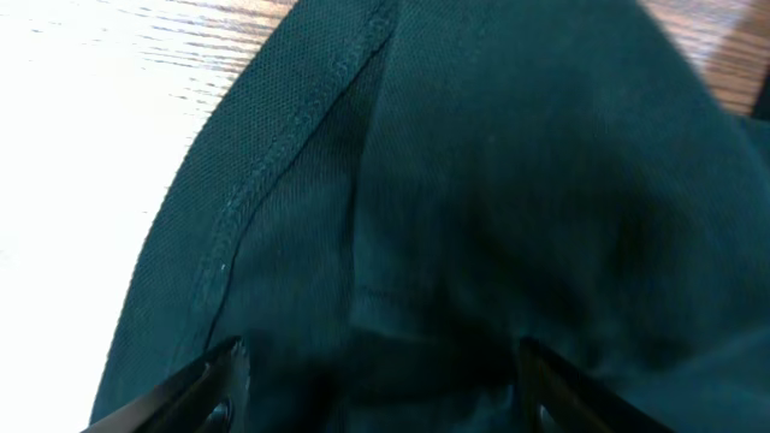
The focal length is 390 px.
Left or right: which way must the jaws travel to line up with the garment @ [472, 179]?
right
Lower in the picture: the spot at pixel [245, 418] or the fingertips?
the spot at pixel [245, 418]
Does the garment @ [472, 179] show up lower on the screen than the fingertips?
no
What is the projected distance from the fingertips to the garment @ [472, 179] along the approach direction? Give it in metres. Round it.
0.03
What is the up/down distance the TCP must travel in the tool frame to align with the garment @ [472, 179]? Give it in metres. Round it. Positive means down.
-0.04
